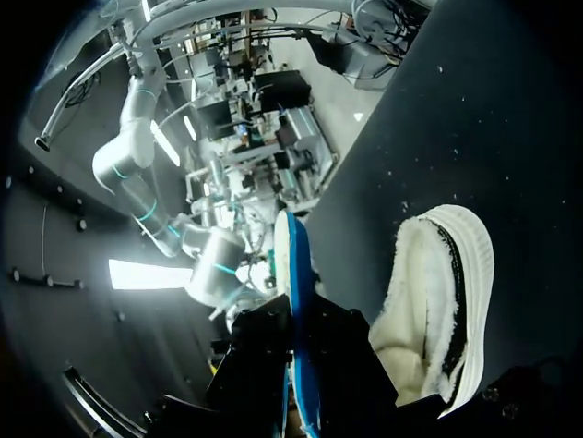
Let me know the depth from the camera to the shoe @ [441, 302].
It's roughly 9.1 cm from the lens.
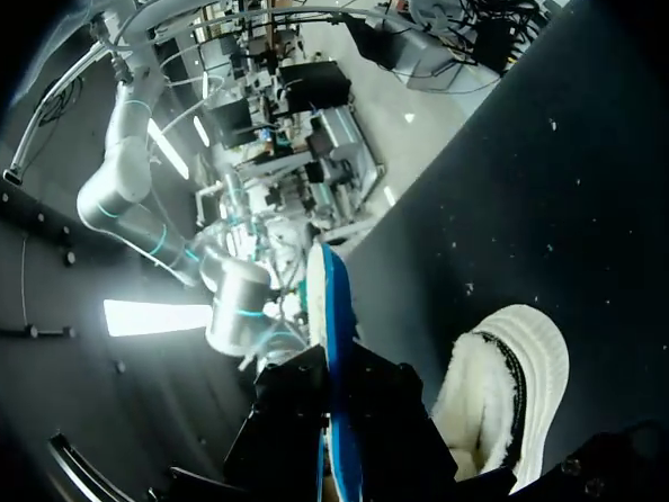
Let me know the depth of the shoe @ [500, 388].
It's roughly 8.8 cm from the lens.
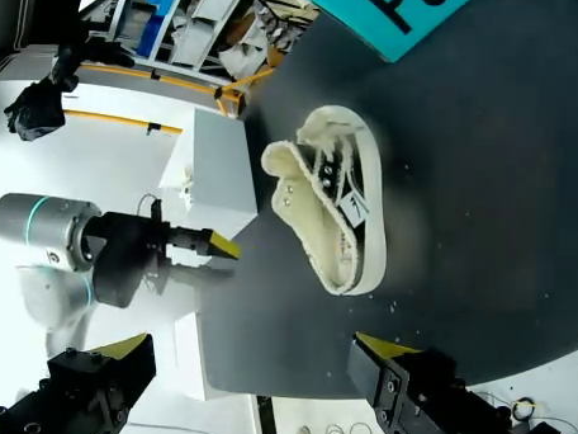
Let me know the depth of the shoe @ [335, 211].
It's roughly 27.7 cm from the lens.
